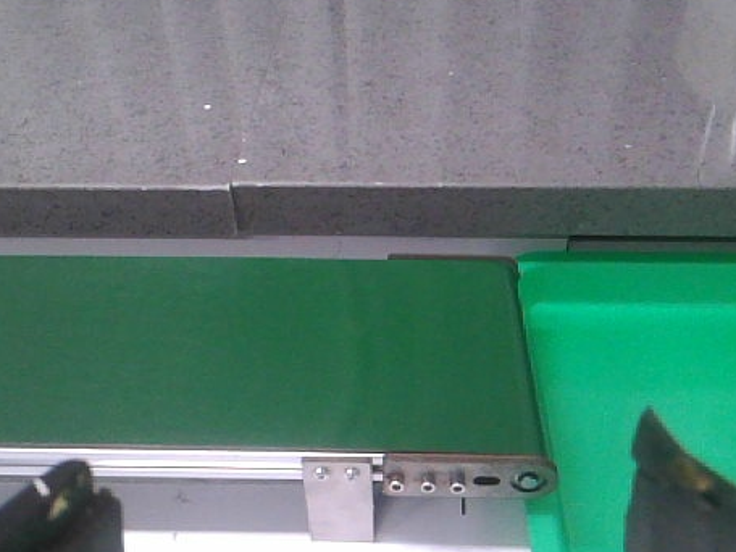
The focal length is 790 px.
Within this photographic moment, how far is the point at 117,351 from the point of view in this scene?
0.429m

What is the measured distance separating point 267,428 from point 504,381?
0.404ft

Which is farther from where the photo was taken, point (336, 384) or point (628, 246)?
point (628, 246)

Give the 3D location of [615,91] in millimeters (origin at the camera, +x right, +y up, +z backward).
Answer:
(186, 139, -608)

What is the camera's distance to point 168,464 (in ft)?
1.245

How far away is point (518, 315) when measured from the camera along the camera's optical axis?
450mm

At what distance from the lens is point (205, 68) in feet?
2.159

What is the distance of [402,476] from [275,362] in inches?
3.73

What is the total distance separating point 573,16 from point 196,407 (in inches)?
20.52

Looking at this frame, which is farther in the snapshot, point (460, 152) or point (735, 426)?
point (460, 152)

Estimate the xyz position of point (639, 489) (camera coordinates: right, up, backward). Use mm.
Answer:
(38, -30, -111)

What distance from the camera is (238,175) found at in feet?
1.717

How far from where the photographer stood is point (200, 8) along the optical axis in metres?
0.764

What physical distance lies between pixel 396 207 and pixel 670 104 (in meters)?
0.228

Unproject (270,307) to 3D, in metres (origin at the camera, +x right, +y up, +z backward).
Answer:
(-0.056, -0.018, -0.455)

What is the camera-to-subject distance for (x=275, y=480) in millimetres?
385

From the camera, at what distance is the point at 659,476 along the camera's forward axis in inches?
4.08

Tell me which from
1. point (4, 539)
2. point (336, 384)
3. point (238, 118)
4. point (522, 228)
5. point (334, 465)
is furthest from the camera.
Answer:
point (238, 118)

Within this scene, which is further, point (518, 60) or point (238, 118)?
point (518, 60)

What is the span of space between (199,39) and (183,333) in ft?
1.180

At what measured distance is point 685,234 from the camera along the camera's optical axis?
52.3 centimetres

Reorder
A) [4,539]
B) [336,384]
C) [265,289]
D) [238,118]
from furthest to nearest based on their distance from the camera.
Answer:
[238,118], [265,289], [336,384], [4,539]

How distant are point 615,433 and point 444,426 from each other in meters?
0.138
